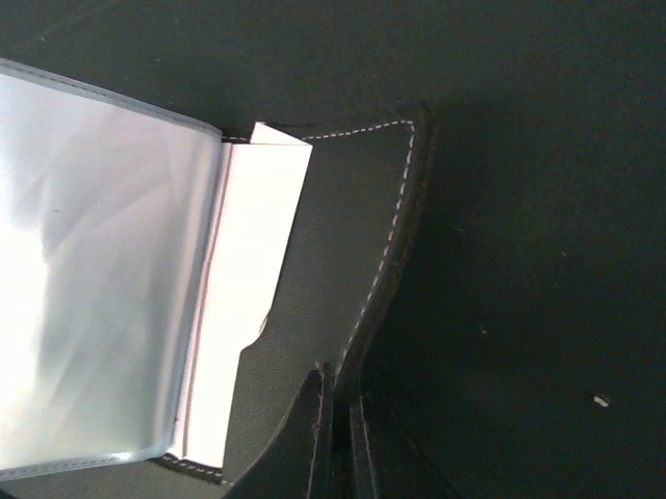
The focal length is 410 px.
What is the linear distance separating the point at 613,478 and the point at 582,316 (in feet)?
0.12

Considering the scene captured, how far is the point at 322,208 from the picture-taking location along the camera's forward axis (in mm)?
108

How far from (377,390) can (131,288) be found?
71 millimetres

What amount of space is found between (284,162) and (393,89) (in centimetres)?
3.7

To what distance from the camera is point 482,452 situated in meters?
0.10

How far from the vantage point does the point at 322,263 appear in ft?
0.35

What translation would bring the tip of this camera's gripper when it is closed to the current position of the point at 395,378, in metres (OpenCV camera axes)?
(0.015, 0.000, 0.010)

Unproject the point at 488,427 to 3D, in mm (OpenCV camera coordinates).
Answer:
(39, 43, 99)

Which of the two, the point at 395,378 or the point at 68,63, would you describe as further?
the point at 68,63

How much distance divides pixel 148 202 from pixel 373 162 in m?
0.06

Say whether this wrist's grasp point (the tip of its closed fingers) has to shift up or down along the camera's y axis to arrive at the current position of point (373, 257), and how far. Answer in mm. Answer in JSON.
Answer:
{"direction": "up", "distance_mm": 32}

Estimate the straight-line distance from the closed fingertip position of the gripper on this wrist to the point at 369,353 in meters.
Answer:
0.02

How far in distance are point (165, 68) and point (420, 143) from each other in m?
0.09

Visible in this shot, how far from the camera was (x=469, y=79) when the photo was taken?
0.11 metres

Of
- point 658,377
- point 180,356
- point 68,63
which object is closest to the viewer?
point 658,377

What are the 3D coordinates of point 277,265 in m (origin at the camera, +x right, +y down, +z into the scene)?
(-0.014, 0.004, 0.112)

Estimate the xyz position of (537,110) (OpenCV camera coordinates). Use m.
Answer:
(0.053, -0.035, 0.102)

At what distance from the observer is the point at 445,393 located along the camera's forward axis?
101mm

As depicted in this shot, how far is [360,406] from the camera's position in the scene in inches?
2.90

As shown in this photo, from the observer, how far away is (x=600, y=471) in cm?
9.3

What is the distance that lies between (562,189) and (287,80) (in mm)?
82

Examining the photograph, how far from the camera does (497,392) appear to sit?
3.87 inches

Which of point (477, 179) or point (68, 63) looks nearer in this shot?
point (477, 179)

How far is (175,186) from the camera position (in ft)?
0.36

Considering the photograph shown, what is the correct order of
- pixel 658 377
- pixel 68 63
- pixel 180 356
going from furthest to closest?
pixel 68 63 > pixel 180 356 > pixel 658 377

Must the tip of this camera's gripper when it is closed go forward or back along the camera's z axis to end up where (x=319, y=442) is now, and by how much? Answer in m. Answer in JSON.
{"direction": "back", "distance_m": 0.032}
